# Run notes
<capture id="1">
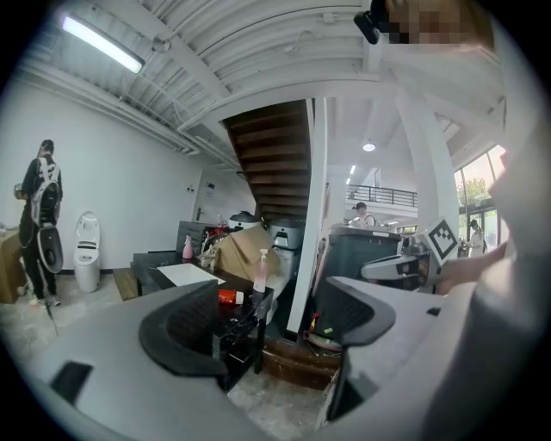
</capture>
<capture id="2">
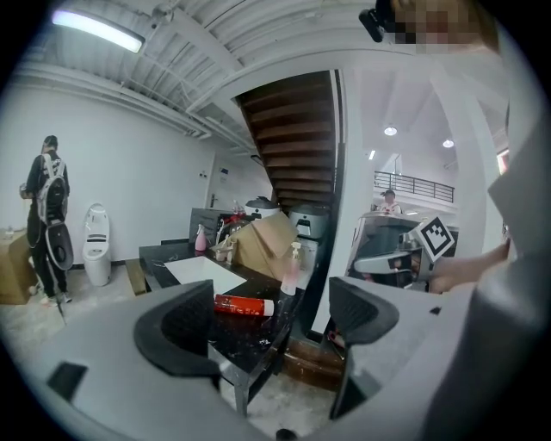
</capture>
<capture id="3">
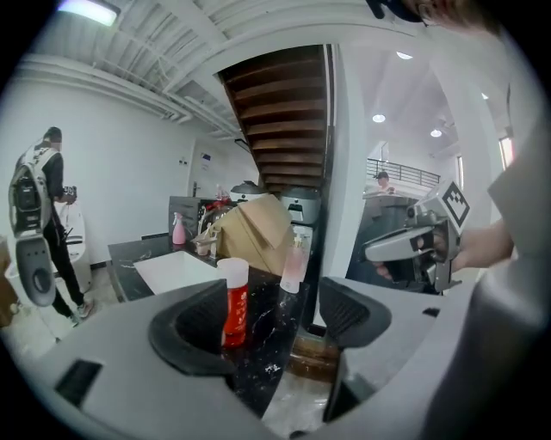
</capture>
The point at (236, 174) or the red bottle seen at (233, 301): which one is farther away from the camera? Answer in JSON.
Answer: {"answer": "point at (236, 174)"}
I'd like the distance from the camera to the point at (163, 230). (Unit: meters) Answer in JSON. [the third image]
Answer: {"answer_m": 2.059}
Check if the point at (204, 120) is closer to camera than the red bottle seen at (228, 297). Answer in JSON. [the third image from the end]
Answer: {"answer": false}
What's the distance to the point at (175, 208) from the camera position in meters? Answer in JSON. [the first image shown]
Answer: {"answer_m": 2.449}
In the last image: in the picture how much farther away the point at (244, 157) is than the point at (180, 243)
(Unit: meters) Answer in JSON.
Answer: {"answer_m": 3.299}
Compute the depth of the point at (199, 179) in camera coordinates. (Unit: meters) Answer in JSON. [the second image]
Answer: {"answer_m": 2.599}
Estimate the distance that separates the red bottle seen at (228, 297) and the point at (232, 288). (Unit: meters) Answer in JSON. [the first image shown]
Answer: {"answer_m": 0.189}
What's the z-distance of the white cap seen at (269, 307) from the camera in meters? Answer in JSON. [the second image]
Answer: {"answer_m": 0.407}
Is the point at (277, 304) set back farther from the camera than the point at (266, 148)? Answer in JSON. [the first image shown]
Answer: {"answer": false}
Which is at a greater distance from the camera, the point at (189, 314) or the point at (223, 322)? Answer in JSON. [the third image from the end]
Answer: {"answer": "point at (223, 322)"}
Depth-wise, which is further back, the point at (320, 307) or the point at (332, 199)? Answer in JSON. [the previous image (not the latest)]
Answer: {"answer": "point at (332, 199)"}
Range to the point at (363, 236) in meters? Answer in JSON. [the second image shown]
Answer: {"answer_m": 0.846}
